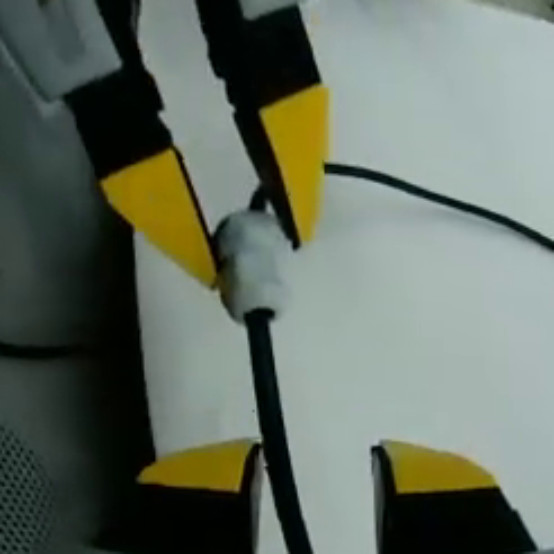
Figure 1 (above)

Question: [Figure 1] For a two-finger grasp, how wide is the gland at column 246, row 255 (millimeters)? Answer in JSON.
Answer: {"estimate_mm": 19}

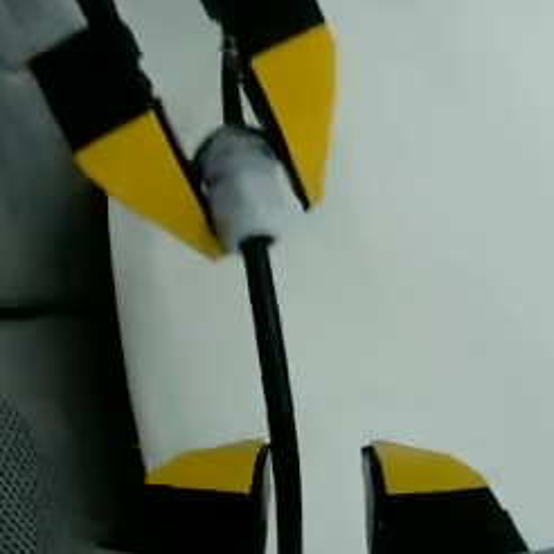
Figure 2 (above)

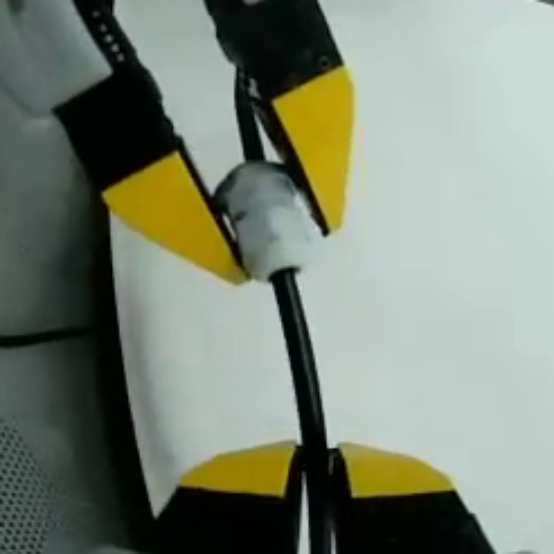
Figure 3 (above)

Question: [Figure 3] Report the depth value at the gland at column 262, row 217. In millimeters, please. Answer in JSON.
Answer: {"estimate_mm": 118}

